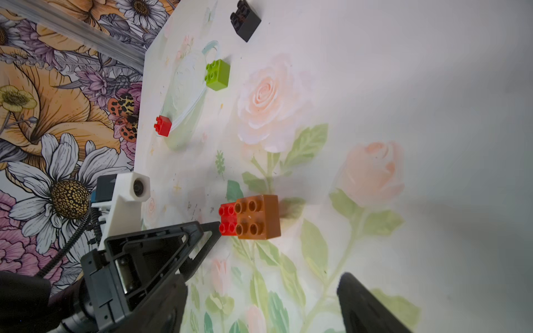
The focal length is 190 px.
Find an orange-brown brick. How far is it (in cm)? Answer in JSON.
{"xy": [257, 217], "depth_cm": 17.9}
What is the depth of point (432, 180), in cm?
12.9
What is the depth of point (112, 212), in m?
0.21
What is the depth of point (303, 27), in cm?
21.6
